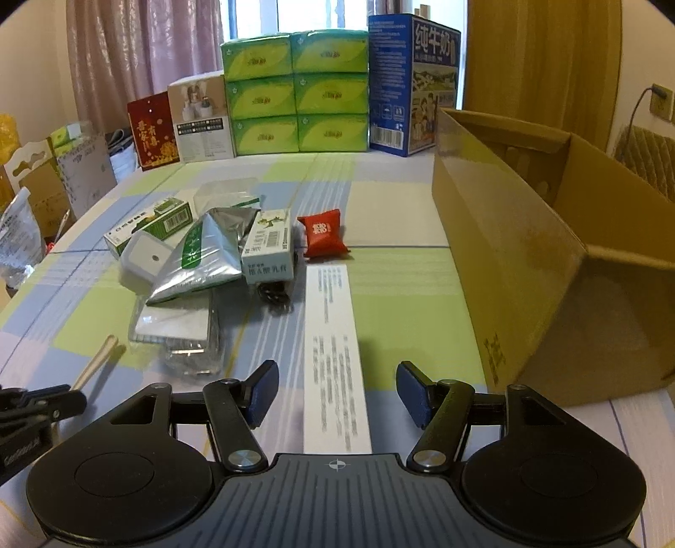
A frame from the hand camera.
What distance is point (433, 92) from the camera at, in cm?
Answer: 51.3
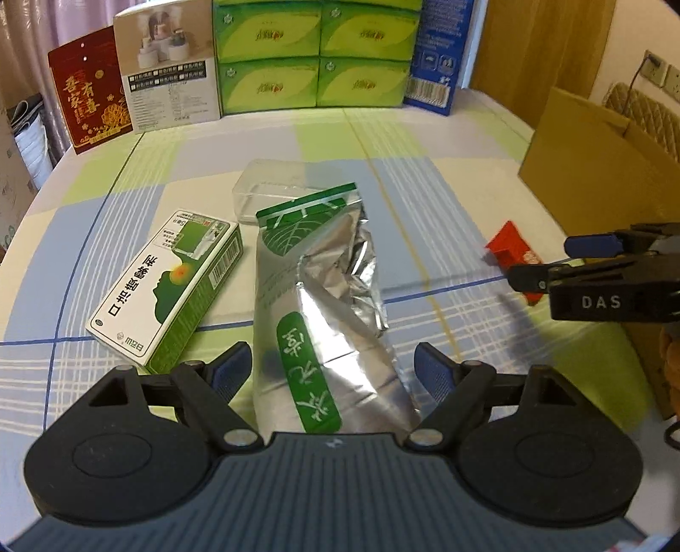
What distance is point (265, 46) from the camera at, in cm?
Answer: 31.8
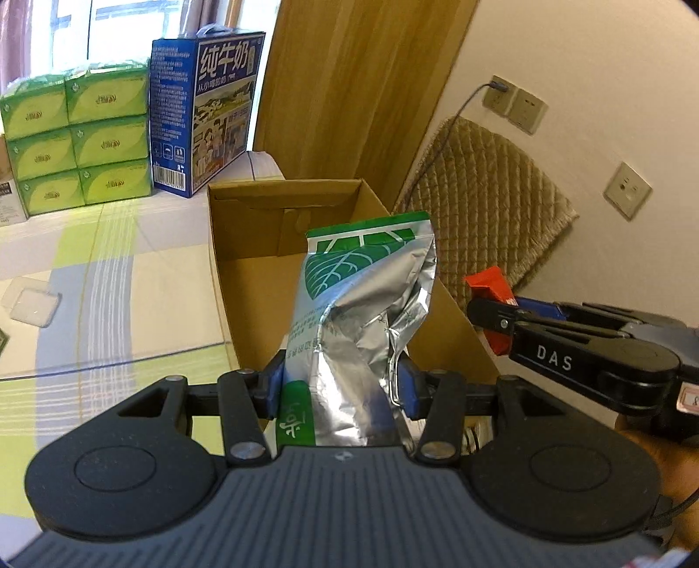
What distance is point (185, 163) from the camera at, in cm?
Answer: 47.0
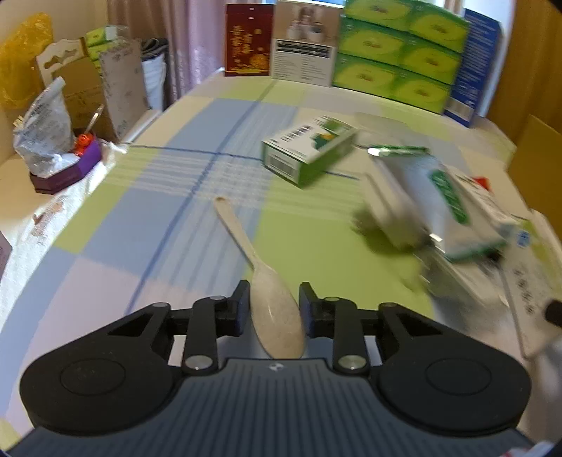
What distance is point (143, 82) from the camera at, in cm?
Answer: 102.5
